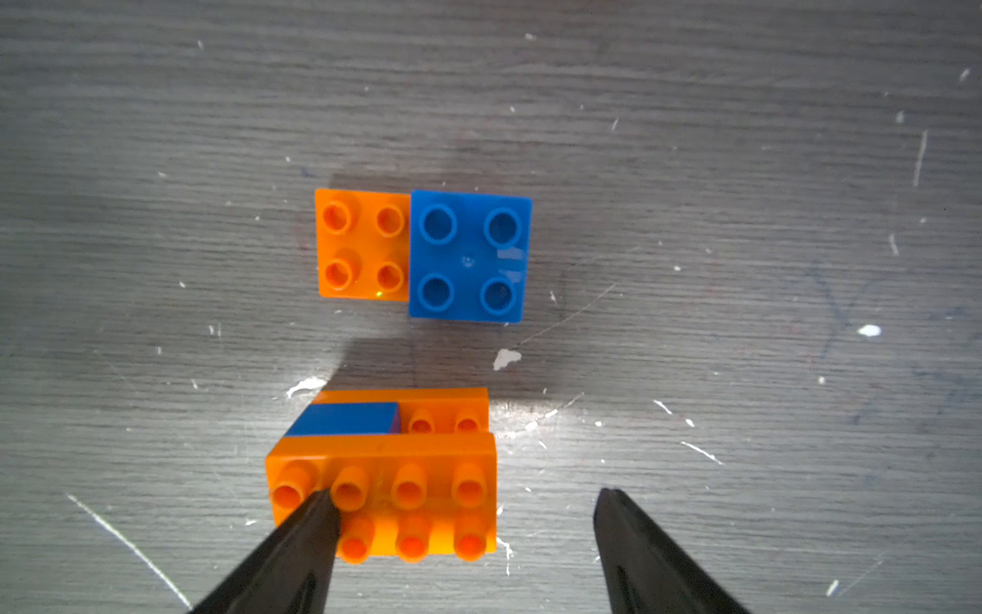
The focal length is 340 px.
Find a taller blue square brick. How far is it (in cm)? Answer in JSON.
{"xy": [471, 254], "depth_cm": 8.8}
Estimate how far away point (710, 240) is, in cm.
11.8
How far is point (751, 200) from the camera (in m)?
0.115
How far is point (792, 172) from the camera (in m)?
0.113
